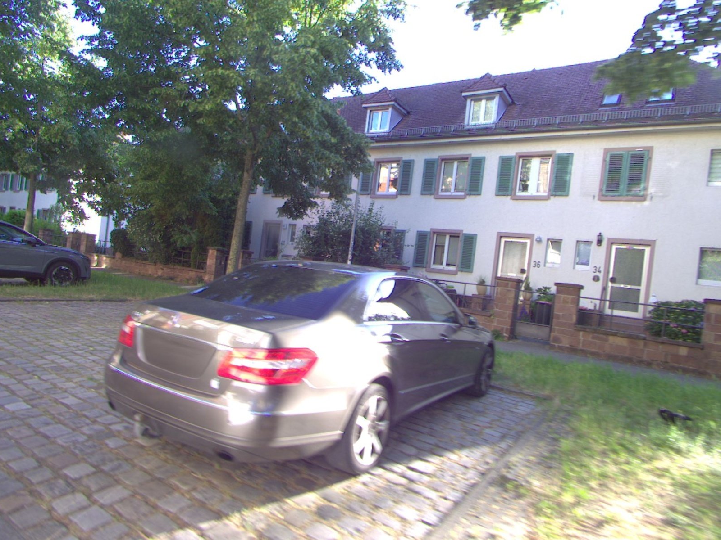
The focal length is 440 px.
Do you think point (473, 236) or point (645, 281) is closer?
point (645, 281)

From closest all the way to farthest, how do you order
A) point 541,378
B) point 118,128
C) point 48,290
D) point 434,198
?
point 541,378, point 118,128, point 48,290, point 434,198

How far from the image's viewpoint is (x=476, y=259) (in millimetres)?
15870

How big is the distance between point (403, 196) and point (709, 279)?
406 inches

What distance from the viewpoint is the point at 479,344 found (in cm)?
524

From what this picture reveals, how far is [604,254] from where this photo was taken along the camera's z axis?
13.6 meters

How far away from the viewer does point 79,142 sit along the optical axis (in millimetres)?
19108

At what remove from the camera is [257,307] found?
317cm

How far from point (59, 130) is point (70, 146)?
0.64 meters

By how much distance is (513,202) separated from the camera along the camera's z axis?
15.3 m

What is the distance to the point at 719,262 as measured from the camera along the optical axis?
40.2 feet

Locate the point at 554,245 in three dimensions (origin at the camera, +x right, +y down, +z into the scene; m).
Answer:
(6.48, -0.81, 14.65)

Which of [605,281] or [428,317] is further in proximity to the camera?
[605,281]

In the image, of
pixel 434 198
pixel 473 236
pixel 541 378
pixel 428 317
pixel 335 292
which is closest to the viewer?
pixel 335 292

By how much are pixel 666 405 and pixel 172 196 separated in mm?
11926

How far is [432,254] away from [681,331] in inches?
326

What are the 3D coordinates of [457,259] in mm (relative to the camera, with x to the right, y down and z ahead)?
(3612, -359, 16434)

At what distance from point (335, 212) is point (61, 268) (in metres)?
8.67

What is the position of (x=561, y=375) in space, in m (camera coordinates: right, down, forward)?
(3.15, 1.59, 6.78)

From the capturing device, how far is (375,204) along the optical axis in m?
18.4

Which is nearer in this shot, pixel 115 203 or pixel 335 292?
pixel 335 292

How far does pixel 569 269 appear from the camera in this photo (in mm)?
14070

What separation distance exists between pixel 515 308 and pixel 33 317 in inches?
400
